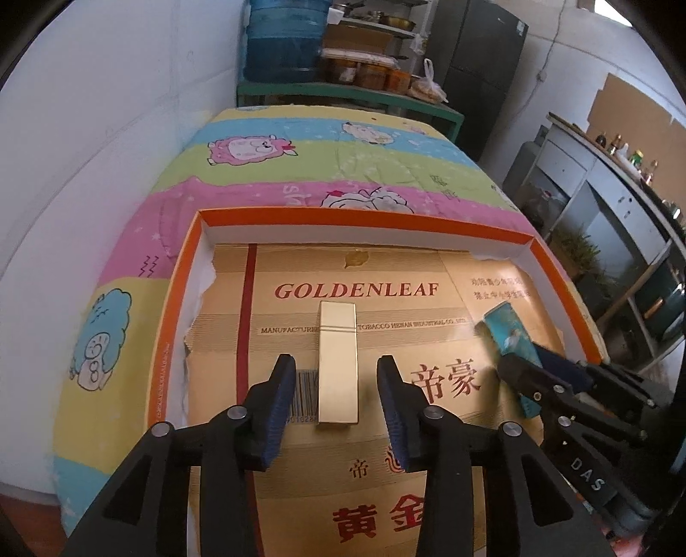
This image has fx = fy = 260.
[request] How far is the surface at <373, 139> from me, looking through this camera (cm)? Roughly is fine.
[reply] The camera is 37 cm from the surface at <373, 139>.
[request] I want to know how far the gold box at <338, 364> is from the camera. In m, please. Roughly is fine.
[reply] Its depth is about 0.11 m.
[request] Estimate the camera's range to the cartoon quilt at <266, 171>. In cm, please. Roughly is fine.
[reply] Approximately 26 cm.
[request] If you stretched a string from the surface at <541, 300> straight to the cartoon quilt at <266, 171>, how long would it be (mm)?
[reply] Somewhere around 311 mm.
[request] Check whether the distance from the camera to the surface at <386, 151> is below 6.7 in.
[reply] nope
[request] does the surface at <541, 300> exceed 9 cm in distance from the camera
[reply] yep
